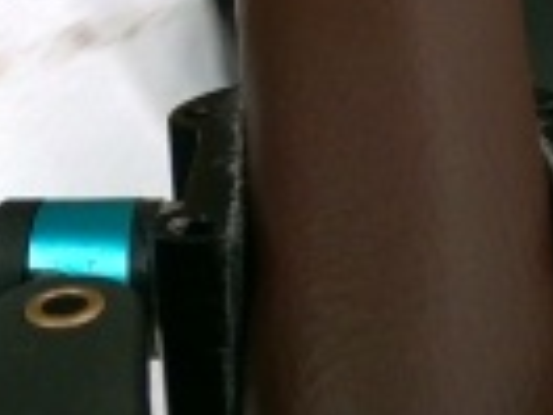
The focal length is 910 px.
the brown leather zip pouch at [400, 106] distance from lens:
9.4 centimeters
point [341, 408] range from camera:
8.1 centimeters
point [450, 98] range from camera:
9.5 centimeters
point [312, 194] camera range:
9.3 centimeters
